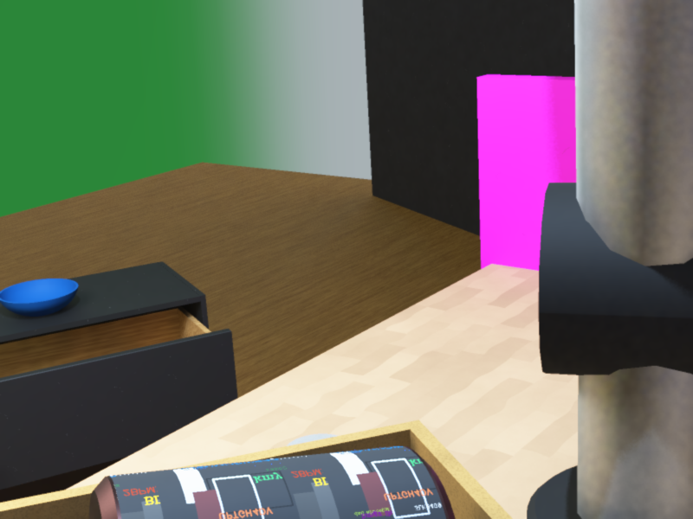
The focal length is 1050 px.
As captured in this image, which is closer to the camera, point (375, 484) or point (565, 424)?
point (375, 484)

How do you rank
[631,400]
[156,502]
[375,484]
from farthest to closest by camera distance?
1. [631,400]
2. [375,484]
3. [156,502]

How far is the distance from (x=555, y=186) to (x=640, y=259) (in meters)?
0.061

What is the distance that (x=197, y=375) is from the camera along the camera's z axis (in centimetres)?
140.6

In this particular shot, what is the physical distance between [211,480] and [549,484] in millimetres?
271

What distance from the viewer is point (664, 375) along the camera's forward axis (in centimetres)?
46.3

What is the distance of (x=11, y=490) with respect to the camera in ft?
4.781

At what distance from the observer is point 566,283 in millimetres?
454

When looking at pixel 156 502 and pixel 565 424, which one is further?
pixel 565 424

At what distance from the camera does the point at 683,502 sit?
1.578 feet

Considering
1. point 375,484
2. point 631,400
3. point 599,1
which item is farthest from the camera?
point 631,400

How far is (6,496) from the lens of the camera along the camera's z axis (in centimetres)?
145.6

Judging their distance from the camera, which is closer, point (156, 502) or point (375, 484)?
point (156, 502)

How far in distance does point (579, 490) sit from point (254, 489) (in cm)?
24.0

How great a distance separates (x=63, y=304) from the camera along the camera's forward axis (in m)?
1.479

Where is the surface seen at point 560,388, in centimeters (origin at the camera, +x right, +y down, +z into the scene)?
(15.3, 9.2, 75.0)

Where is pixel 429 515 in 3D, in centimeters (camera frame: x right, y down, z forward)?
(2.6, 8.1, 33.2)

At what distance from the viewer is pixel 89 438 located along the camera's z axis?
4.452 feet

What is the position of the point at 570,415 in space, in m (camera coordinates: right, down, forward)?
(0.151, 0.105, 0.708)

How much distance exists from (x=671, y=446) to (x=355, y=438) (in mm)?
151

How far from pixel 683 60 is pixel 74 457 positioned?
3.669 feet

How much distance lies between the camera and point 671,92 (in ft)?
1.327

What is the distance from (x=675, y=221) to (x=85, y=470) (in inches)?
48.18
